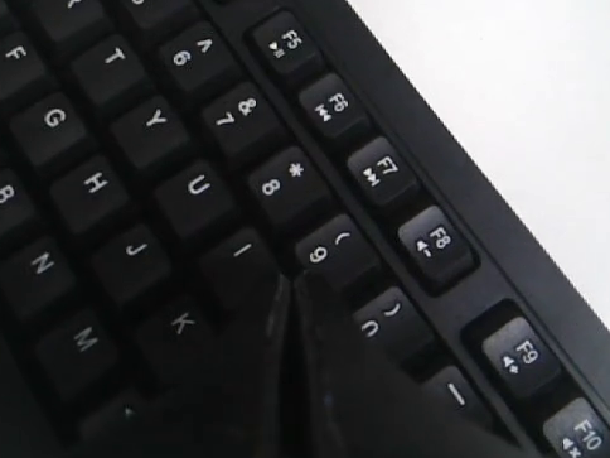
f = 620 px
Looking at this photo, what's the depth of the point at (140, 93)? 0.143 meters
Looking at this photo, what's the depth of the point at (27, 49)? 0.143 meters
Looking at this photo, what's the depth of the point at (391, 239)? 0.137 meters
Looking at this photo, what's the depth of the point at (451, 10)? 0.166 meters
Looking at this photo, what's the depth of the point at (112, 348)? 0.131 meters
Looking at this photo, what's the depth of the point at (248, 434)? 0.064 meters
